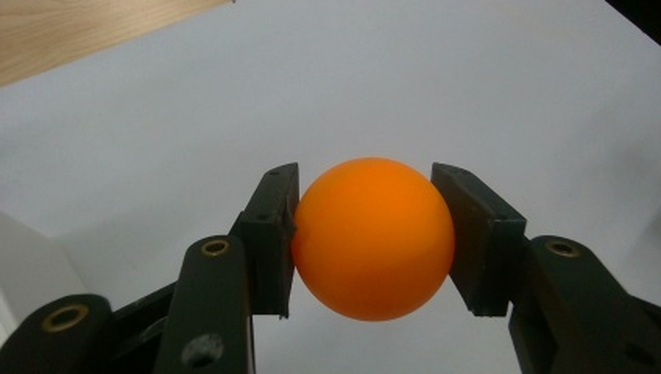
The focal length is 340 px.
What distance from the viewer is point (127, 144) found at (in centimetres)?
23.0

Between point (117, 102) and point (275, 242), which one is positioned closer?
point (275, 242)

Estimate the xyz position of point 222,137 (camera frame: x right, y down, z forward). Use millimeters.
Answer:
(-78, -36, 244)

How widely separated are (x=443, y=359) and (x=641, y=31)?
443 mm

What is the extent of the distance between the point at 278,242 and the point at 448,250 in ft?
0.143

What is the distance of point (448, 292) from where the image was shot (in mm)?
231

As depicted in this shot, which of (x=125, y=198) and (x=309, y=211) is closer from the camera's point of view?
(x=309, y=211)

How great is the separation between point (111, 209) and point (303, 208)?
0.179 m

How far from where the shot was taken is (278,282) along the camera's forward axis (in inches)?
3.19

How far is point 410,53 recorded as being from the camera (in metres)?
0.310

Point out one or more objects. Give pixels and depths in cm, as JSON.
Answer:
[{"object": "orange ball", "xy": [373, 237], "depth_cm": 8.1}]

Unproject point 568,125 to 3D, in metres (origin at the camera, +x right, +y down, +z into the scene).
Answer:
(0.223, -0.058, 0.315)

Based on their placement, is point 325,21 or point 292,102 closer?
point 292,102

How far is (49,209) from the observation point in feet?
0.678

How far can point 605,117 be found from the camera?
328 mm

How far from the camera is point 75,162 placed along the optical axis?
0.219 metres

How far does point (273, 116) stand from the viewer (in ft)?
0.846

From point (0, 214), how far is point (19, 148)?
0.089 meters
